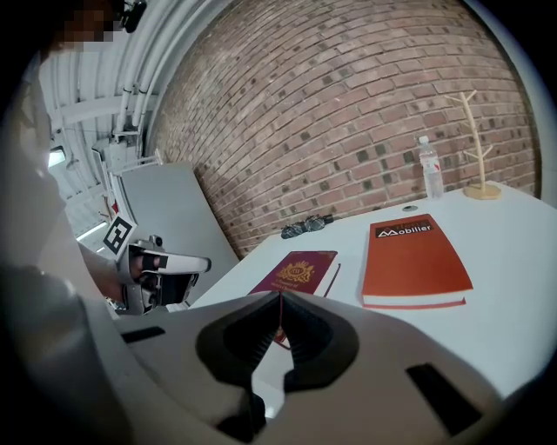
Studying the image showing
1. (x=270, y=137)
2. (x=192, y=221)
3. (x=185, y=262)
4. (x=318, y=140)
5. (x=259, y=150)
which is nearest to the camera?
(x=185, y=262)

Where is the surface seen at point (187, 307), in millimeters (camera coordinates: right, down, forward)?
(-562, 488, 618)

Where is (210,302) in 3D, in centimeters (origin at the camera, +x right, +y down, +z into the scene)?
(-25.0, 26.8, 39.4)

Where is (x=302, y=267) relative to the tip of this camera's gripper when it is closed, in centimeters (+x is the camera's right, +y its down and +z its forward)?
(5.7, 4.3, 19.1)

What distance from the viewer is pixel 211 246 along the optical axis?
86.2cm

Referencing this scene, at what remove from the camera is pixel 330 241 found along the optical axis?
446mm

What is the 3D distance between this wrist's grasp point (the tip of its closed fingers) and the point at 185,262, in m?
0.13

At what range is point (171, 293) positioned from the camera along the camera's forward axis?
0.15 meters

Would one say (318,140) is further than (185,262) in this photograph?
Yes

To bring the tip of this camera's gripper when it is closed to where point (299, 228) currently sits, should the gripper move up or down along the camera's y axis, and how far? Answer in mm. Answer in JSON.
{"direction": "up", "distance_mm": 44}

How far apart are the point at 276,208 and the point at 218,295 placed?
1.690ft

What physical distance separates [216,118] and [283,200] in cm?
69.1

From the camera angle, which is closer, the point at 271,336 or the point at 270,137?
the point at 271,336

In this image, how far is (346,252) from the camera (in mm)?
344

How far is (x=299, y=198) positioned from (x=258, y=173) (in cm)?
26.7

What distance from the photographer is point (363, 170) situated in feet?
1.52

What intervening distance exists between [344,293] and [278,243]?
44.2 cm

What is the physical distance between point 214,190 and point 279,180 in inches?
22.12

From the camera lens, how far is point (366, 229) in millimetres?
396

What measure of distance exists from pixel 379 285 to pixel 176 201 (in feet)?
3.39

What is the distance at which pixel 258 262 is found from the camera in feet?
1.76

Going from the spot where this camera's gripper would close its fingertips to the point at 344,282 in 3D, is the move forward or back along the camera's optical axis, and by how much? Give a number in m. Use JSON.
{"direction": "forward", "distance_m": 0.149}

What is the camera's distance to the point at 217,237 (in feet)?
2.99

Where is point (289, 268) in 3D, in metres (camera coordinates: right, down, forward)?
(0.020, 0.106, 0.315)

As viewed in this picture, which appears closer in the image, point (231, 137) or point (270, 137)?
point (270, 137)

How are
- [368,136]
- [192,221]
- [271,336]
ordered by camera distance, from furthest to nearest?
[192,221] > [368,136] > [271,336]

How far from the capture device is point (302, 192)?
62.6 cm
